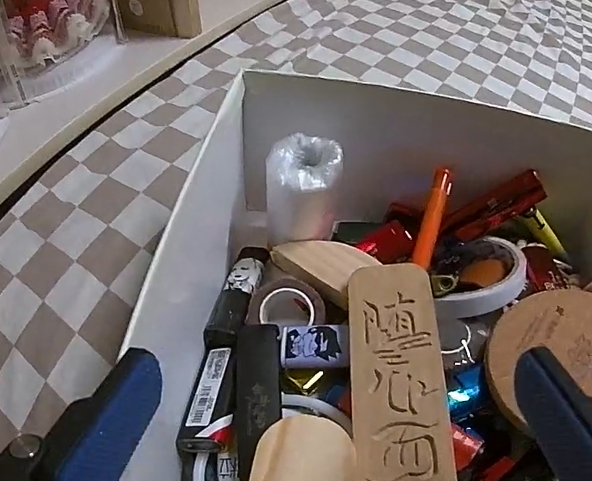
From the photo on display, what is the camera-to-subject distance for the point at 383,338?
202 mm

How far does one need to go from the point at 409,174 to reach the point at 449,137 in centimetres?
3.6

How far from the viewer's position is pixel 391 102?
0.790ft

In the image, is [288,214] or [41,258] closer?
[288,214]

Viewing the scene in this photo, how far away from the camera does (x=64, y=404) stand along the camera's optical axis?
22.3 centimetres

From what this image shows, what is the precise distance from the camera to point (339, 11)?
0.570 metres

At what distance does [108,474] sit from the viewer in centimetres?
8.2

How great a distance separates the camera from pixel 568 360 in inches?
6.97

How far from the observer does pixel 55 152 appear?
1.167 feet

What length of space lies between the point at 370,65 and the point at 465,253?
0.304m

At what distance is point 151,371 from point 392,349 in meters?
0.123

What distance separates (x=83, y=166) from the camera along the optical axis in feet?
1.141

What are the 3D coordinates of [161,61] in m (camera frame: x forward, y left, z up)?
(0.430, 0.146, 0.188)

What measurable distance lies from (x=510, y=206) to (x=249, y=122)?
17.4cm

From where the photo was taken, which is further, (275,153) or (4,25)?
(4,25)

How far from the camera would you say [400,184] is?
0.917 feet

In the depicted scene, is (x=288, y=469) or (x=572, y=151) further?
(x=572, y=151)

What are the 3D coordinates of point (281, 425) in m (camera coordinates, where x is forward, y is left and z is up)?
(0.165, 0.007, -0.073)

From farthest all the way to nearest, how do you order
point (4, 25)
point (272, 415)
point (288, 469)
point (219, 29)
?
point (219, 29)
point (4, 25)
point (272, 415)
point (288, 469)

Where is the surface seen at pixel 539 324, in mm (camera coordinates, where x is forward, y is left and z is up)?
(197, -122, -43)

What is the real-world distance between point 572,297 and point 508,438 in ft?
0.279

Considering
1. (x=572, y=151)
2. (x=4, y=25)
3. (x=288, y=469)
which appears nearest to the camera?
(x=288, y=469)

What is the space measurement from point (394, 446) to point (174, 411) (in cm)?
9.7
